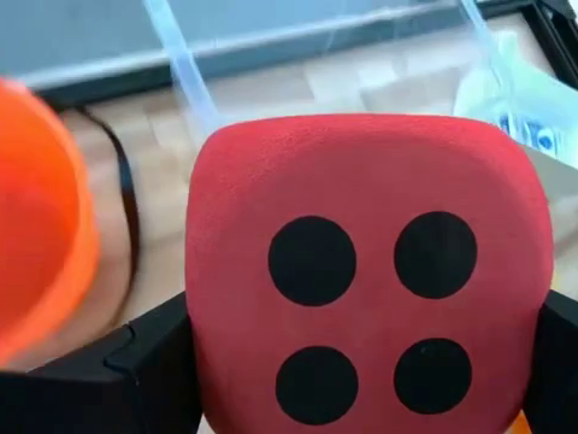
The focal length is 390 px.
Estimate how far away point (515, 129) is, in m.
0.470
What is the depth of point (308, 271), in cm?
7.5
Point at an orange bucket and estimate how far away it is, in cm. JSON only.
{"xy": [1, 217], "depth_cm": 27.6}
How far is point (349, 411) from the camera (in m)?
0.078
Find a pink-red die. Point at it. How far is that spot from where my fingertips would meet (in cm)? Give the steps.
Where the fingertips would meet: at (353, 289), depth: about 11.0 cm
Pink-red die: at (369, 258), depth: about 7.6 cm
Forward = object depth - fingertip depth = 7.6 - 11.0 = -3.4 cm
Right of the fingertips: about 0.0 cm
Down from the fingertips: about -1.2 cm
Distance = sqrt(forward^2 + right^2 + down^2) = sqrt((-3.4)^2 + 0.0^2 + (-1.2)^2) = 3.6 cm
